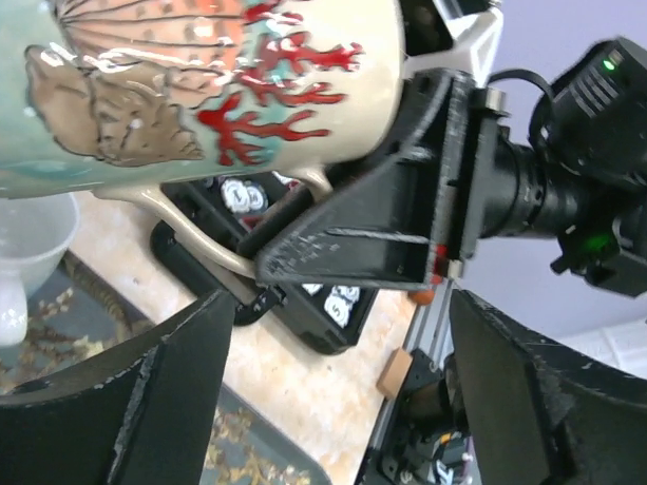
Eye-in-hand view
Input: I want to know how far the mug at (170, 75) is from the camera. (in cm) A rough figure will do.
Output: 13 cm
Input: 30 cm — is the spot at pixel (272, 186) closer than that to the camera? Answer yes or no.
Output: no
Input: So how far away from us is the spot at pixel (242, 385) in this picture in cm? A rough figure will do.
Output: 45 cm
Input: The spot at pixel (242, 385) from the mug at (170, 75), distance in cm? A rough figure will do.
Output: 37 cm
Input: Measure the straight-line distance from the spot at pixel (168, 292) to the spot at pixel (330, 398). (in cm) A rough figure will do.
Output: 21 cm
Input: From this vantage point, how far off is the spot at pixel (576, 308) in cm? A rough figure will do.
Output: 77 cm
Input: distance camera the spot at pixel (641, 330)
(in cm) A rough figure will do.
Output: 43 cm
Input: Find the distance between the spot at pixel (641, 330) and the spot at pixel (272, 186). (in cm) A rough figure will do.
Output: 42 cm
